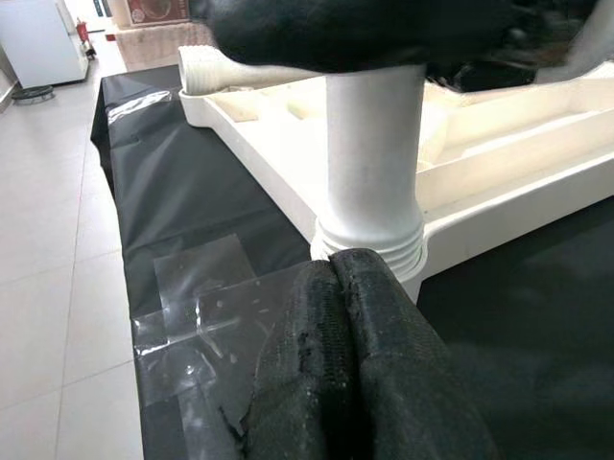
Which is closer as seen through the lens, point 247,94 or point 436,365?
point 436,365

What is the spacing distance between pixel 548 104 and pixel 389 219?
286 mm

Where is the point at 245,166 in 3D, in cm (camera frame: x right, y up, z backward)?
(-5.6, 5.3, -32.3)

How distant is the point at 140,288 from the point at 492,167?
230 millimetres

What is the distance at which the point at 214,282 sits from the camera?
227 mm

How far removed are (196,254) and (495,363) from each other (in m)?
0.180

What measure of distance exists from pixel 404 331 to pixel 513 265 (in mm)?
181

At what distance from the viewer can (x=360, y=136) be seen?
0.409 ft

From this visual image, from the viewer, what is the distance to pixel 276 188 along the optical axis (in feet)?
0.879

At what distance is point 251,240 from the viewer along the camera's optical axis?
25.7cm

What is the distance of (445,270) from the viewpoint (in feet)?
0.701

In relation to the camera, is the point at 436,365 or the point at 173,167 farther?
the point at 173,167

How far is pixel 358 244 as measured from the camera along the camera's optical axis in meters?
0.147

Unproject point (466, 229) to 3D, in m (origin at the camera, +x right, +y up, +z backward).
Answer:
(0.078, 0.000, -0.197)

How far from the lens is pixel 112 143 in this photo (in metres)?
0.405

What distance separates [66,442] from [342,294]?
3.253 feet

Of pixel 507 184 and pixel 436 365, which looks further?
pixel 507 184

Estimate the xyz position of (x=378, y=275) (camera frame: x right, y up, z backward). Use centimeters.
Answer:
(1.3, -0.9, -7.6)

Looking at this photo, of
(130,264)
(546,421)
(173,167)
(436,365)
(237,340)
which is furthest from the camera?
(173,167)

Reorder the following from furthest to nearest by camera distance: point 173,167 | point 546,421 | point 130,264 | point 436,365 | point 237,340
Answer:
1. point 173,167
2. point 130,264
3. point 237,340
4. point 546,421
5. point 436,365

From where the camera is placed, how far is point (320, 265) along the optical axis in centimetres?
8.3

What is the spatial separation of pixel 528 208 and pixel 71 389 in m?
1.028

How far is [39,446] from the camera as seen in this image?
0.798 m
